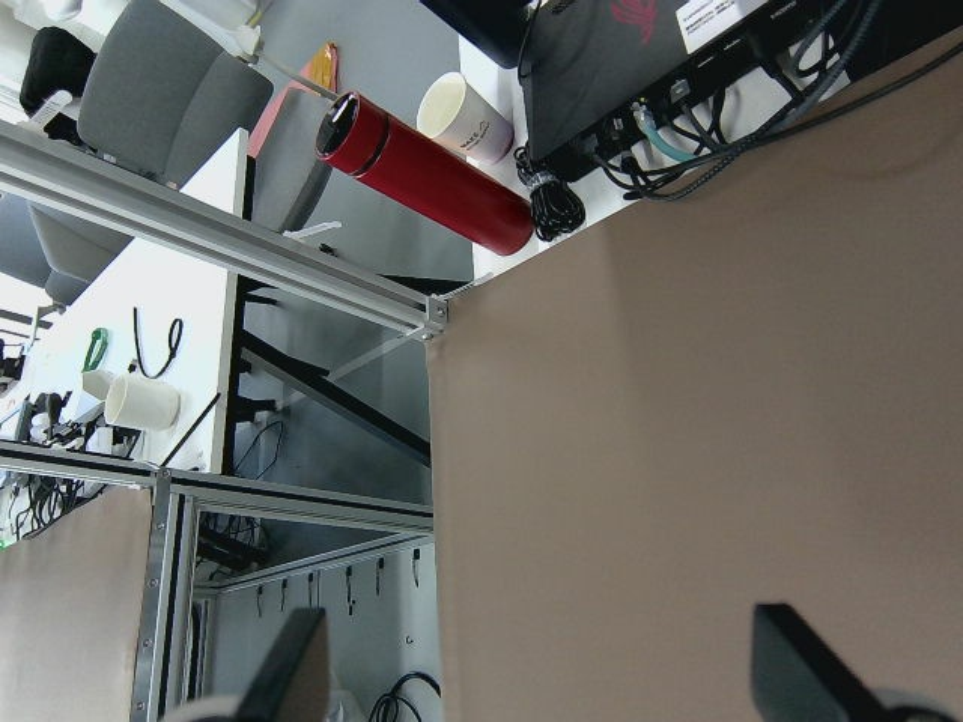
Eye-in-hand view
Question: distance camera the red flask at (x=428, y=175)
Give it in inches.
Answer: 26.3in

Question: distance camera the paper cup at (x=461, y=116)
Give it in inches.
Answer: 29.6in

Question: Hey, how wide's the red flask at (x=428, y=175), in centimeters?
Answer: 6.8cm

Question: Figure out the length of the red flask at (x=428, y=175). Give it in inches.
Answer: 9.3in

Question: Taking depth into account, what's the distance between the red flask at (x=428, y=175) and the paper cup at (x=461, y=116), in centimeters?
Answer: 12.4cm

